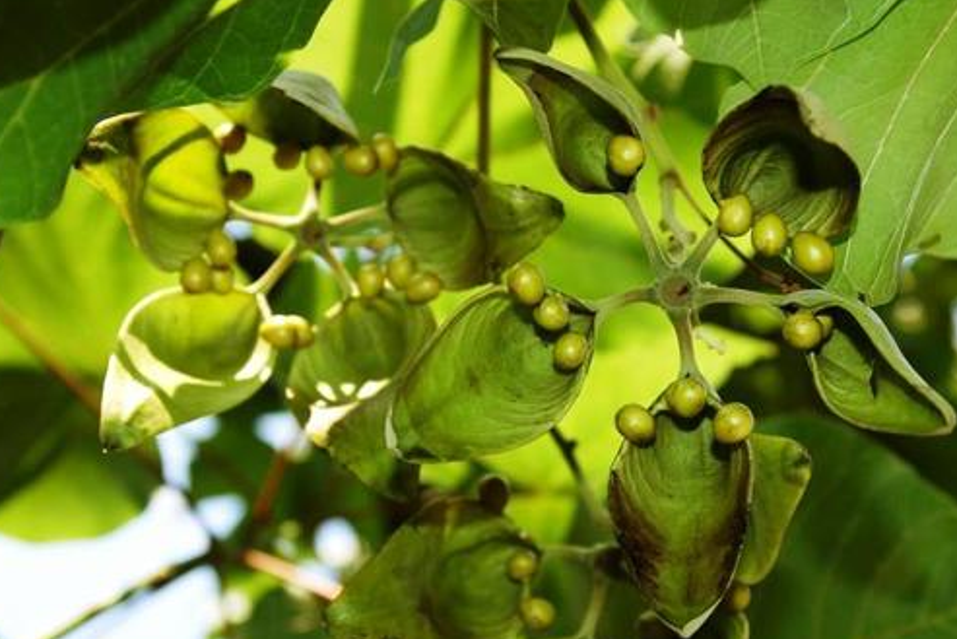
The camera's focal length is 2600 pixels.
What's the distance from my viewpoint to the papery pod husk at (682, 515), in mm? 567
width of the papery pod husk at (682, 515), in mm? 30
